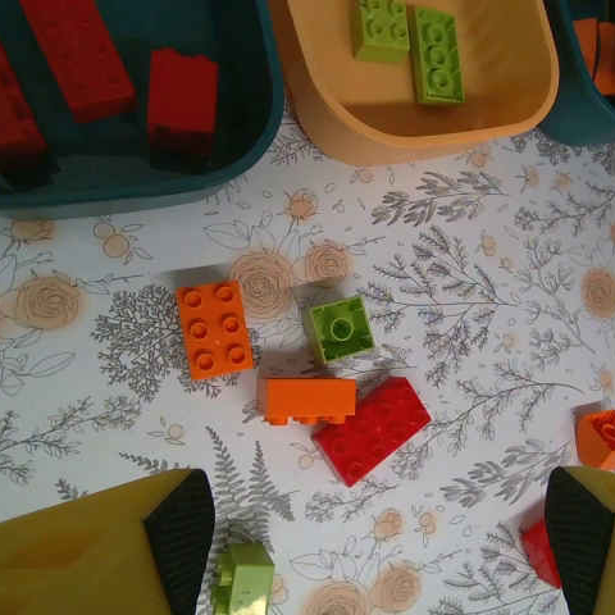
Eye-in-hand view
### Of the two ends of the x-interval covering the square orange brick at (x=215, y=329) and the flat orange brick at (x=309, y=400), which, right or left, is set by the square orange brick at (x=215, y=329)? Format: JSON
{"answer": "left"}

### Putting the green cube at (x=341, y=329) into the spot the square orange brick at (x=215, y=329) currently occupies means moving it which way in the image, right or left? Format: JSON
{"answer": "left"}

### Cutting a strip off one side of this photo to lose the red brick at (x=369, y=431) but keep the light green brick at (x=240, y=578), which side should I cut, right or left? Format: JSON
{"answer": "right"}

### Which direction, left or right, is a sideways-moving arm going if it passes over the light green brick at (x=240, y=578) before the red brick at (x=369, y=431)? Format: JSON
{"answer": "right"}

